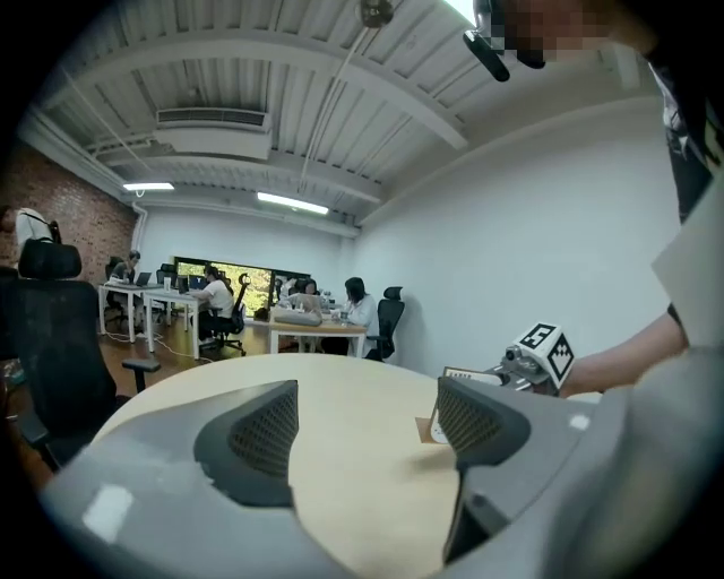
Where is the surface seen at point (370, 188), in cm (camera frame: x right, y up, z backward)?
(5.0, 172.4, -246.6)

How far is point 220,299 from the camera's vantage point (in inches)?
66.31

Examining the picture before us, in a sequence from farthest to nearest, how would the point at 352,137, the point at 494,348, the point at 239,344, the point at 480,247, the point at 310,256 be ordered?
the point at 310,256 → the point at 239,344 → the point at 352,137 → the point at 480,247 → the point at 494,348

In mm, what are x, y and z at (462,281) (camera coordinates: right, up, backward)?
(860, 138, -1439)

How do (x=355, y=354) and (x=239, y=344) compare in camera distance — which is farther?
(x=239, y=344)

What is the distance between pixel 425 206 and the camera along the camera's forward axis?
74.57 inches

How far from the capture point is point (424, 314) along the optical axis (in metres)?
1.806

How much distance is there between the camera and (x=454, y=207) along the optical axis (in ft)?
5.020

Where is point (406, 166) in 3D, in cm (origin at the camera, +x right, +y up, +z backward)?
(54.8, 180.9, -202.7)

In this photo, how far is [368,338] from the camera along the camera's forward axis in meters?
1.628

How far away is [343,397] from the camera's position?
45.8 cm

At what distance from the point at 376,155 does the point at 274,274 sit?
10.625 feet

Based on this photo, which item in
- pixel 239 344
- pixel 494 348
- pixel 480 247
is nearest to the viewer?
pixel 494 348

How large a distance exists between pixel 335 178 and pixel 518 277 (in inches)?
100.22

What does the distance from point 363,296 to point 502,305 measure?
123.7 centimetres

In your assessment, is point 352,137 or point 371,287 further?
point 371,287

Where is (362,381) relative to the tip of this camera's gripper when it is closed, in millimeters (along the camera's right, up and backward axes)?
(-25, -246, -453)

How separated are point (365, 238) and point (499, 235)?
2.480 metres

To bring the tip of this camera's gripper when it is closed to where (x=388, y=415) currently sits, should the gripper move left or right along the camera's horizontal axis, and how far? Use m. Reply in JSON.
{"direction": "right", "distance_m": 0.048}

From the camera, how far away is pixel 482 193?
4.090ft

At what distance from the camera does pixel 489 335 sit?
3.834 ft

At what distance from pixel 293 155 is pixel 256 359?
8.748ft

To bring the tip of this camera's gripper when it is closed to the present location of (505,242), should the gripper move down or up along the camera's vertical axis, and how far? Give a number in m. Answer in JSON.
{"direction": "up", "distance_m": 0.473}

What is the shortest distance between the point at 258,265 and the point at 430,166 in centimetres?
377.6

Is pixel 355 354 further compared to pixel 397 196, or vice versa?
pixel 397 196

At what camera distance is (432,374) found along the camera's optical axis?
5.272 feet

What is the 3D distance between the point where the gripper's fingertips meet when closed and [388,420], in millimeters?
378
